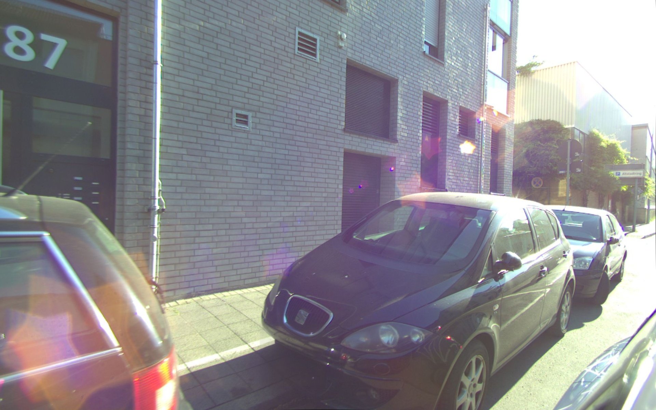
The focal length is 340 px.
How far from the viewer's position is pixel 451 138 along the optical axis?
8.85m

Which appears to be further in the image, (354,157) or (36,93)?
(354,157)

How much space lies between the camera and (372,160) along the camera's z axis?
297 inches

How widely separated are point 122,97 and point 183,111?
693 mm

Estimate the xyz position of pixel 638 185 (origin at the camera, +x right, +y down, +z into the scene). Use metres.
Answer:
(21.83, -1.07, 23.52)

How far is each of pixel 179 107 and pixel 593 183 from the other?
22.5 m

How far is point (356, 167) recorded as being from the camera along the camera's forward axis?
7.24 metres

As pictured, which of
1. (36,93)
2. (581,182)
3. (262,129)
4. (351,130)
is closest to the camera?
(36,93)

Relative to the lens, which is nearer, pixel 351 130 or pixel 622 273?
pixel 351 130

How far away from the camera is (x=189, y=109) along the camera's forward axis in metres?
4.45

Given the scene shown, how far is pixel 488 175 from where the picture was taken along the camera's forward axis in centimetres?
1102

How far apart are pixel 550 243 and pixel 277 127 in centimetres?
389

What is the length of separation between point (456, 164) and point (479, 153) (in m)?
1.35

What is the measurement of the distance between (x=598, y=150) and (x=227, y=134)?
2450 centimetres

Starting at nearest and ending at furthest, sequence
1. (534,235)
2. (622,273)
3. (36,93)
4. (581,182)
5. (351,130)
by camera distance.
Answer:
(534,235) → (36,93) → (351,130) → (622,273) → (581,182)

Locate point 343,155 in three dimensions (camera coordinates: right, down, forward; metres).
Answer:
(0.38, -0.81, 6.30)

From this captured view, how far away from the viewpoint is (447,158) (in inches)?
345

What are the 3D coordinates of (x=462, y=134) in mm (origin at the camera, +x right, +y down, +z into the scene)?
(3793, -1742, 9237)

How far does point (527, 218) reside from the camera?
3.43m

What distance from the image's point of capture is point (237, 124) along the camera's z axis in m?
4.88

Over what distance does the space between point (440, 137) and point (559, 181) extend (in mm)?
14452

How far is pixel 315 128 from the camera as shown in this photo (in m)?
5.81

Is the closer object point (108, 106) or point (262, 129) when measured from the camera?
point (108, 106)
